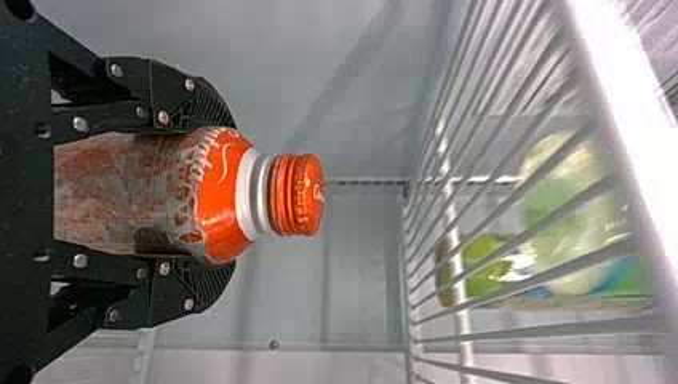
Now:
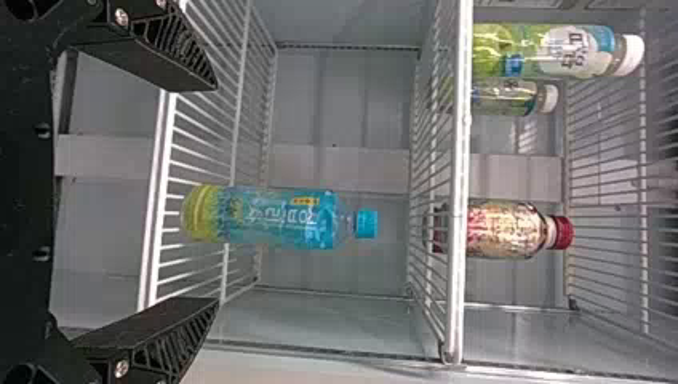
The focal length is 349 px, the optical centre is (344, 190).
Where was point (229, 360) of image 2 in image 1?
out of view
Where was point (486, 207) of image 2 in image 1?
out of view
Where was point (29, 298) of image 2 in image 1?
on the gripper
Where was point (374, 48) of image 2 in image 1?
[337, 183]
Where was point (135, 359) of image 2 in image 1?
on the gripper
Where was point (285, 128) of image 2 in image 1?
[189, 315]
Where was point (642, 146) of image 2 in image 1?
out of view
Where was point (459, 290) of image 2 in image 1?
out of view
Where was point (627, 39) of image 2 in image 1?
out of view
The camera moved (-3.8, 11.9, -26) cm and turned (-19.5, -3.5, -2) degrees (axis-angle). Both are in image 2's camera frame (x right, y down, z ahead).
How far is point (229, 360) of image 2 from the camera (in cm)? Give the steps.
Match in image 1: out of view, so can't triangulate
Depth by eye ≈ 34.5 cm
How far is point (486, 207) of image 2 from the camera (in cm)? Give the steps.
Match in image 1: out of view, so can't triangulate
Depth by eye ≈ 37.2 cm
